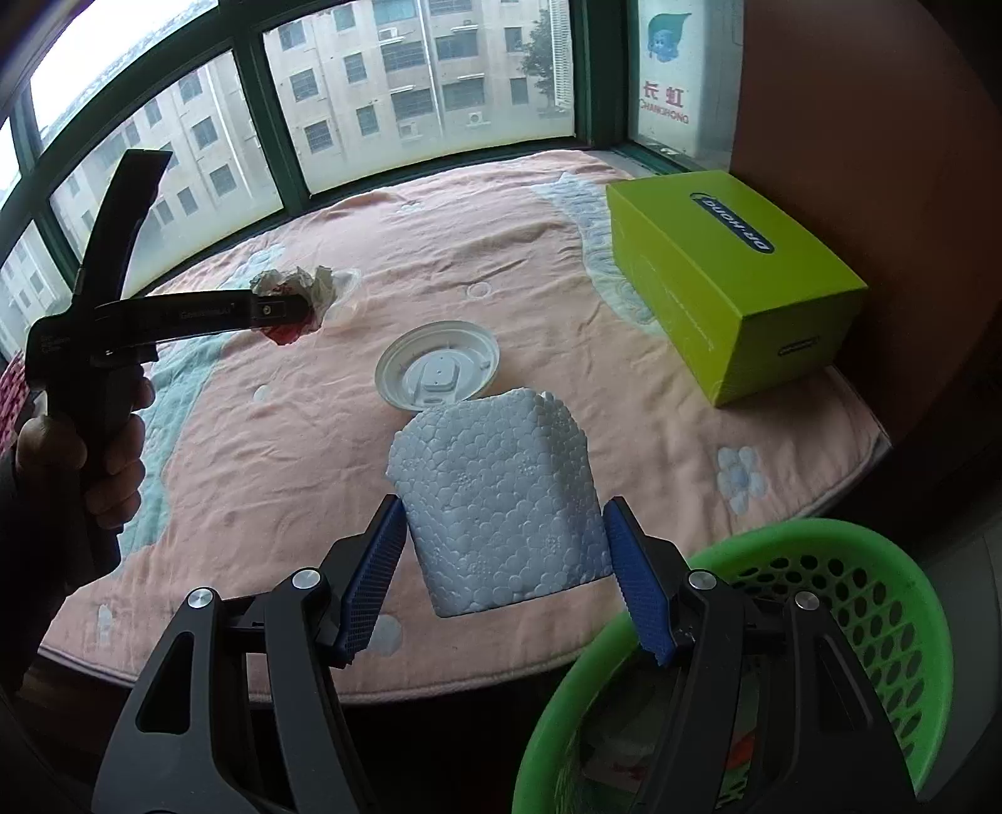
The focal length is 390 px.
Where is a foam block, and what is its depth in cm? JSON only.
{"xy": [494, 494], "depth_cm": 10.9}
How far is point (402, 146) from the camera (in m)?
0.604
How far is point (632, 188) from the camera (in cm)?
29.7
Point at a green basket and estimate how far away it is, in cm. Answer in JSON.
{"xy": [814, 563], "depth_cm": 16.3}
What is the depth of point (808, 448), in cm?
21.4
